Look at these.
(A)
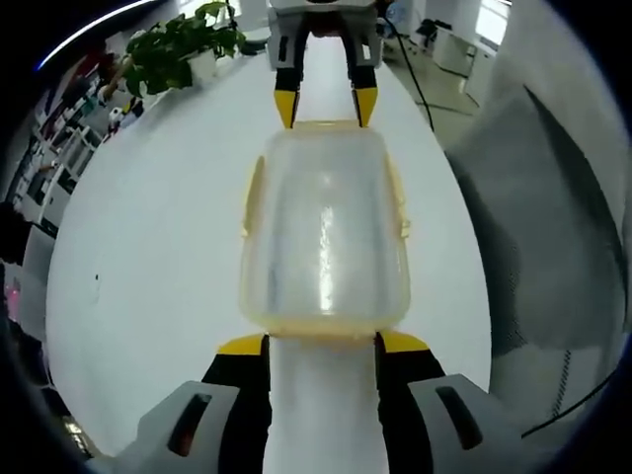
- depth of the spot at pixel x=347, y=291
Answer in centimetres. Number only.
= 17.9
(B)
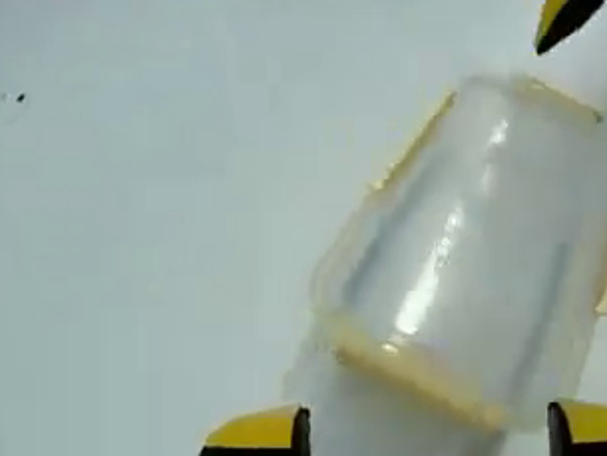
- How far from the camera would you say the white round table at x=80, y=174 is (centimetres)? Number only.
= 27.8
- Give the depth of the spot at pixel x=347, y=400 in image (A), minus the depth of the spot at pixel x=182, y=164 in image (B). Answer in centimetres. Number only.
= -12.8
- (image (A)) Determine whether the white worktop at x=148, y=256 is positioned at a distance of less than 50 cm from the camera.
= yep
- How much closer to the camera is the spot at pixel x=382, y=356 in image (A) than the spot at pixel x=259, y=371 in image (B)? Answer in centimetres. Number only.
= 12.7
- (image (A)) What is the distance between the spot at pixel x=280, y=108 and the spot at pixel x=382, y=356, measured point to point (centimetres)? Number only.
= 21.1
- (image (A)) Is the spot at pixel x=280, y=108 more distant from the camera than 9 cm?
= yep
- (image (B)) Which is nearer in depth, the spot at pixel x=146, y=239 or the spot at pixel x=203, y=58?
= spot at pixel x=146, y=239
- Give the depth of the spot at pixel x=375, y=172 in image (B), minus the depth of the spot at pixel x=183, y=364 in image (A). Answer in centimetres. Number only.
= 10.5
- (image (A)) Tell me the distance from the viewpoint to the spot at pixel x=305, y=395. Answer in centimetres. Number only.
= 15.1
